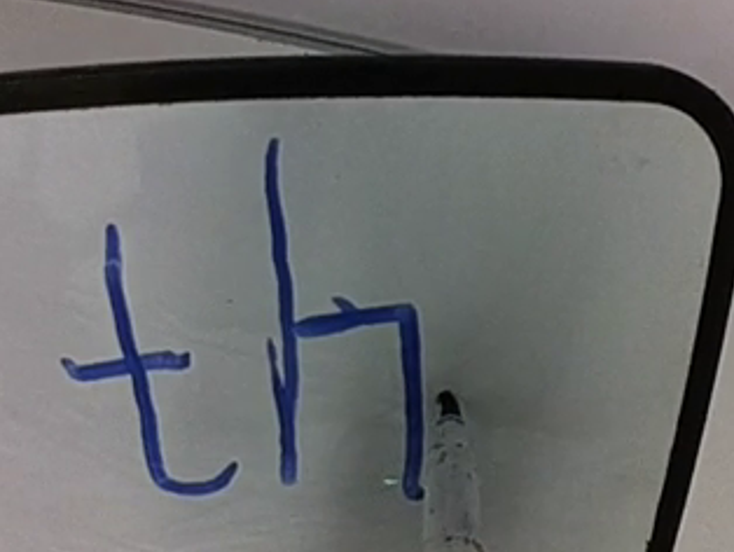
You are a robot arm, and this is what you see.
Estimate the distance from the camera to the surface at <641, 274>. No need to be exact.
The camera is 0.12 m from the surface at <641, 274>.

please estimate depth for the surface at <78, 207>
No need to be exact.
Its depth is about 0.12 m.

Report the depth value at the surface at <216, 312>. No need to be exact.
The depth is 0.13 m.

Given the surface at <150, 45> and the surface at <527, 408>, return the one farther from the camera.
I'd go with the surface at <150, 45>.

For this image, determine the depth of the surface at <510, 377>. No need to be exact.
The surface at <510, 377> sits about 0.13 m away.

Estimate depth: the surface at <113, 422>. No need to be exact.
0.14 m or so.

